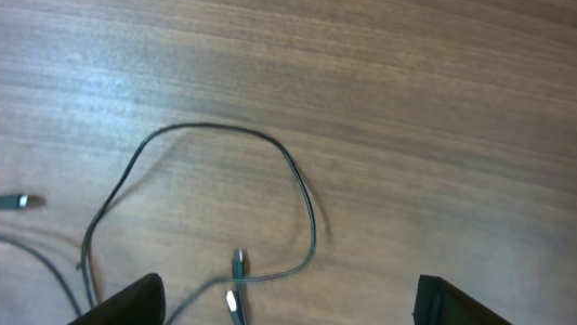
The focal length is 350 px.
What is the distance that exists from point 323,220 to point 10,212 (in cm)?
26.9

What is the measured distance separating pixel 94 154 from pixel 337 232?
0.701ft

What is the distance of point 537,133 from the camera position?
27.5cm

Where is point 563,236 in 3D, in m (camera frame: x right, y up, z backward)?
(0.221, -0.060, -0.275)

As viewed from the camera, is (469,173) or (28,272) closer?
(469,173)

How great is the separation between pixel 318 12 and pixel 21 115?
0.267 meters

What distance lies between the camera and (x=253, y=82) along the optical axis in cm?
28.9

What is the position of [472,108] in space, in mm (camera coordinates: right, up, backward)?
(148, 43, -278)

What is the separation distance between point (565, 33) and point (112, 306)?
35.1cm

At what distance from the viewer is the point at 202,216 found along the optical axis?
293 mm

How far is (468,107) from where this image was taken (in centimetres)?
27.8

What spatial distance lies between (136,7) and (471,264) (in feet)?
1.141

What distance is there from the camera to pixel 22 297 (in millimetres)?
305

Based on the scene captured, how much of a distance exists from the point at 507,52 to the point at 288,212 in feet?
0.714

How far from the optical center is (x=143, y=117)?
11.63 inches

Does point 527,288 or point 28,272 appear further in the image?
point 28,272

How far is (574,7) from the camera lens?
27.2 cm

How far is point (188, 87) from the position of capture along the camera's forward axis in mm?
292

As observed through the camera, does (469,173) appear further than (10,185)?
No

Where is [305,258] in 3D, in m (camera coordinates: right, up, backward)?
(0.014, -0.079, -0.288)

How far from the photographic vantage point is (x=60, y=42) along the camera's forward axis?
0.299 metres
